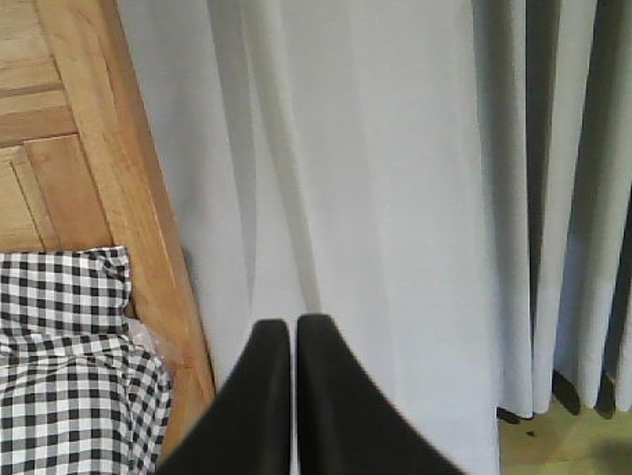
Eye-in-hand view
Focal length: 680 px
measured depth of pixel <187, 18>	82.0 cm
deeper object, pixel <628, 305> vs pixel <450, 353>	Pixel <628, 305>
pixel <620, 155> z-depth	99.6 cm
